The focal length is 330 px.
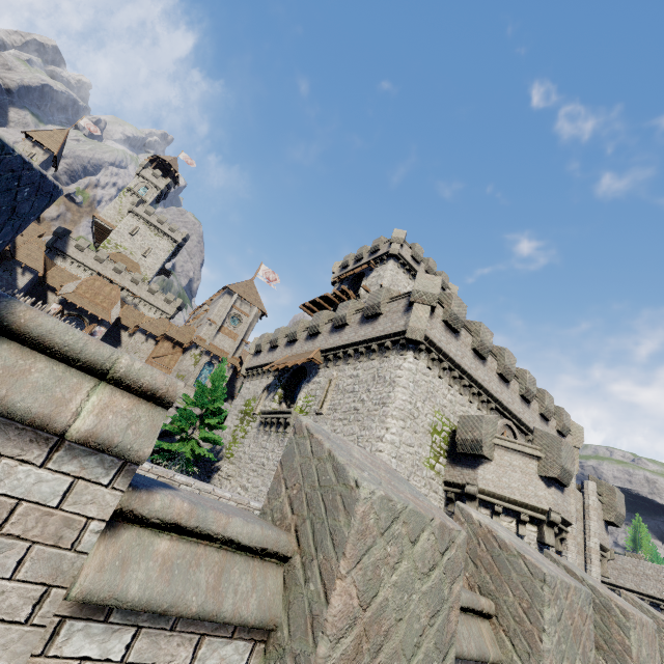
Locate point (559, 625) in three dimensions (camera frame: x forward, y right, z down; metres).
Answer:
(3.59, 2.46, 3.17)

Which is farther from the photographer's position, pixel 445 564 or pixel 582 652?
pixel 582 652

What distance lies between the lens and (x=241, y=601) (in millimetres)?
2080

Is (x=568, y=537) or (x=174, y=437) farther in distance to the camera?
(x=174, y=437)

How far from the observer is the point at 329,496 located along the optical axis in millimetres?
2480

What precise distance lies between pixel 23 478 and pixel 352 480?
1.86 m

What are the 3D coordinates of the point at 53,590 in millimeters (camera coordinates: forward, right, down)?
(1601, -1343, 1248)

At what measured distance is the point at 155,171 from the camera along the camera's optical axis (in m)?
70.4

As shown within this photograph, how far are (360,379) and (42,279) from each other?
140ft

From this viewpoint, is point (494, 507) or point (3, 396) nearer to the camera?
point (3, 396)

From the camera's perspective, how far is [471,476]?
602 inches

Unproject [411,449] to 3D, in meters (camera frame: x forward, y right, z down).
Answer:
(15.09, 3.61, 5.35)

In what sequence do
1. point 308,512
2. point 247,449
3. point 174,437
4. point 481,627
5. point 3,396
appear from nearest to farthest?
point 3,396, point 308,512, point 481,627, point 247,449, point 174,437

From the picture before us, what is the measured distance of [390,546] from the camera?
2.33 metres

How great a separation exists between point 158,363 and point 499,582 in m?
44.7

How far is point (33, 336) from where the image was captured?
1750 mm

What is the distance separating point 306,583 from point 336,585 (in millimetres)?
274

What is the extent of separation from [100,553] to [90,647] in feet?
1.41

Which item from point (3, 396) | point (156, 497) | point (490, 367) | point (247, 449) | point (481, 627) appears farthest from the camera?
point (247, 449)

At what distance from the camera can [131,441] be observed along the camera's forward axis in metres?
1.83

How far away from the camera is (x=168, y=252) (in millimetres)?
67500

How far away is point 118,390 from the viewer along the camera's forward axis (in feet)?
6.50

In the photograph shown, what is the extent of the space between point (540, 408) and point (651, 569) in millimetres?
22231
